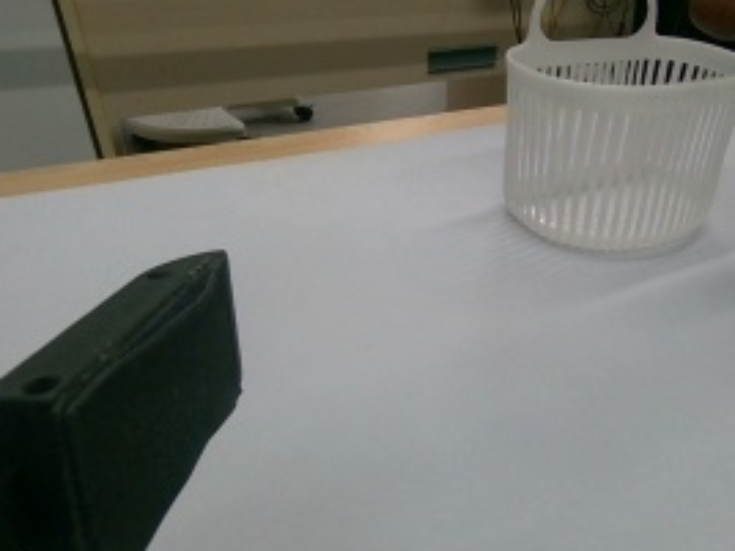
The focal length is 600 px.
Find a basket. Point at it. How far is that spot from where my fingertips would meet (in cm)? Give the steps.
Where the fingertips would meet: at (510, 269), depth ≈ 11.2 cm
Basket: at (626, 102), depth ≈ 27.0 cm
Ahead = object depth - fingertip depth = 27.0 - 11.2 = 15.8 cm
Right of the fingertips ≈ 6.8 cm
Down from the fingertips ≈ -6.7 cm
Distance = √(ahead² + right² + down²) = √(15.8² + 6.8² + (-6.7)²) = 18.5 cm
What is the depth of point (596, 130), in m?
0.28
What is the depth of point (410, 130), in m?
0.52
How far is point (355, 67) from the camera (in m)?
1.48
